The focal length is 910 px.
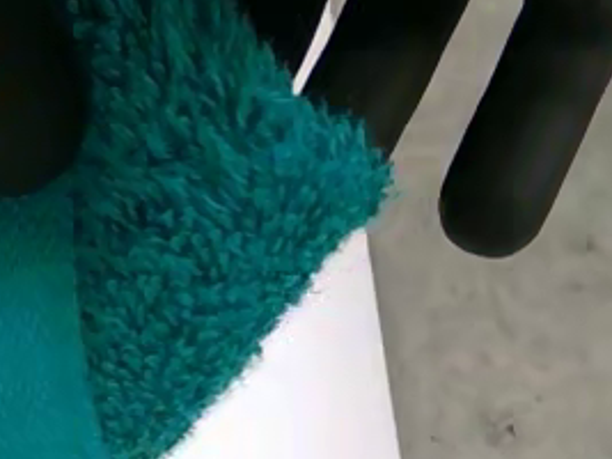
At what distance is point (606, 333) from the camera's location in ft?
2.023

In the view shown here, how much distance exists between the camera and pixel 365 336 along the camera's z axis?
2.079 feet

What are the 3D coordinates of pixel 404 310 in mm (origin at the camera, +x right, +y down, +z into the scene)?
(70, 59, 669)

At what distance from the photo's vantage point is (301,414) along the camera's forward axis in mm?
492

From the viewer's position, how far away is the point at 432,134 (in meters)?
0.691

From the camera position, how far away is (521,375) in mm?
631

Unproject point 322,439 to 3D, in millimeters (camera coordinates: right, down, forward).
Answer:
(8, 118, 514)

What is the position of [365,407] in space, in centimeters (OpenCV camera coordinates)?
(3.8, 11.6, 59.8)

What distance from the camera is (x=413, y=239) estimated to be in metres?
0.678

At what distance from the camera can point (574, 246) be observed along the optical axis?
637 mm

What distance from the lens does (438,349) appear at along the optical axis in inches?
25.75

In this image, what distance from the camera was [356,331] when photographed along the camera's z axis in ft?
2.012
